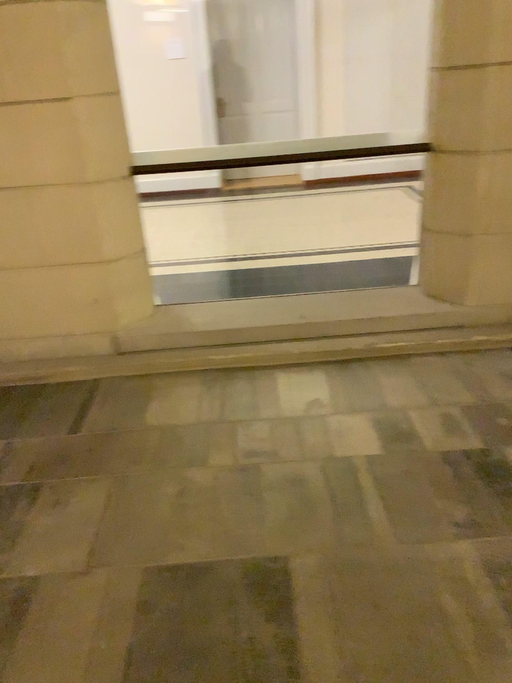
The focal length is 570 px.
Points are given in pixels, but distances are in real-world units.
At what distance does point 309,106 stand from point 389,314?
3.85 ft

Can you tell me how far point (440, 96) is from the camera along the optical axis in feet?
9.12

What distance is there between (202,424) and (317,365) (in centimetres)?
72

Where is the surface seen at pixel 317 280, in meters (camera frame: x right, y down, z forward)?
(0.45, -0.39, 4.10)

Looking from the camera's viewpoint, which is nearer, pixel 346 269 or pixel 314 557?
pixel 314 557

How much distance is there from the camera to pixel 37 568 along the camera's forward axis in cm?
179

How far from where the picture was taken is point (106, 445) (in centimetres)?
237

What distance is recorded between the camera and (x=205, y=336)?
3078 millimetres

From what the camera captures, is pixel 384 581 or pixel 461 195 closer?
pixel 384 581

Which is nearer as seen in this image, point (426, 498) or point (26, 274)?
point (426, 498)

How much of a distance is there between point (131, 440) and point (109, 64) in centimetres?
174

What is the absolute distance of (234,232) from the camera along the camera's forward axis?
4.87m

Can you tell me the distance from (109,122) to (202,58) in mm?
580

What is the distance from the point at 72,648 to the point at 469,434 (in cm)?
159

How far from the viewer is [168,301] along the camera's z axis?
12.1 ft

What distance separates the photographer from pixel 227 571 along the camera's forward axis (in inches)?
67.8

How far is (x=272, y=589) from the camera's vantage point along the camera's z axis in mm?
1647

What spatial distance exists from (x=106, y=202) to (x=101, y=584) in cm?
184

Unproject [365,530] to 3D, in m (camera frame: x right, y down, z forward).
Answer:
(0.36, 0.63, 1.82)

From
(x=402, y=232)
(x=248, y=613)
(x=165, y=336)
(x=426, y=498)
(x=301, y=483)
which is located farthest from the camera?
(x=402, y=232)

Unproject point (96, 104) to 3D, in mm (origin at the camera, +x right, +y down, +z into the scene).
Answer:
(-751, -1087, 2684)

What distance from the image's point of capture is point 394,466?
6.91 ft

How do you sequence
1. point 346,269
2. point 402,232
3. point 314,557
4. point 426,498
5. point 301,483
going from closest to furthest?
point 314,557, point 426,498, point 301,483, point 346,269, point 402,232
